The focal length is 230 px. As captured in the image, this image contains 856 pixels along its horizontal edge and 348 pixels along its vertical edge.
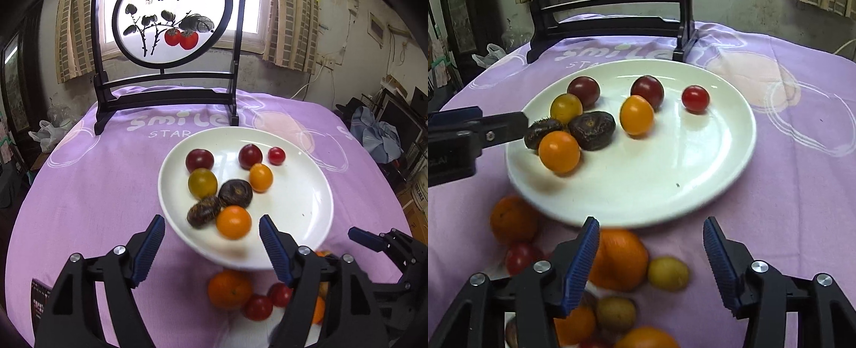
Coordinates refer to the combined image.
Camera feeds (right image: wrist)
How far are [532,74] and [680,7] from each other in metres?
0.29

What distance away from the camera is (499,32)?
113.2 centimetres

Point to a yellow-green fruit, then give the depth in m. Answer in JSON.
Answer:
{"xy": [668, 273], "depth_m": 0.137}

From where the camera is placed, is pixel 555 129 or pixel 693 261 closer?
pixel 693 261

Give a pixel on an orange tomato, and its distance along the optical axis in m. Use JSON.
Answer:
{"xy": [559, 151], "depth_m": 0.189}

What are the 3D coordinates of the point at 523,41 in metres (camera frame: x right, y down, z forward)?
(-0.763, -0.822, 1.164)

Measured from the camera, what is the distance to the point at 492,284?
0.07 metres

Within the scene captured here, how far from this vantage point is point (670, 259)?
0.14m

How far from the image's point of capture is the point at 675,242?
6.69 inches

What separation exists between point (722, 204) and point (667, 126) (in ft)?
0.34

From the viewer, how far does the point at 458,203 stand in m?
0.21

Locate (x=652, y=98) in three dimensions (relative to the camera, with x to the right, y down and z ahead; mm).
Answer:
(11, -81, 240)

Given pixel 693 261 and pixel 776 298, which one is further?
pixel 693 261

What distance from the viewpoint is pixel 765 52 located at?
0.33m

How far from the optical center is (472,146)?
0.09 metres

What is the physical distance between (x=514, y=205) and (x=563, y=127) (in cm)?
9.0

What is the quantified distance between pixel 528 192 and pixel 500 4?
165.8 centimetres

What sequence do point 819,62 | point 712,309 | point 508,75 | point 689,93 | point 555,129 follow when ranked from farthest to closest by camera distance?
1. point 508,75
2. point 819,62
3. point 689,93
4. point 555,129
5. point 712,309

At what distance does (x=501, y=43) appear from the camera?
1176 mm

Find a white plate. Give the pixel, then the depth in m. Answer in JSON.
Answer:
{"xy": [688, 170], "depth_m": 0.202}
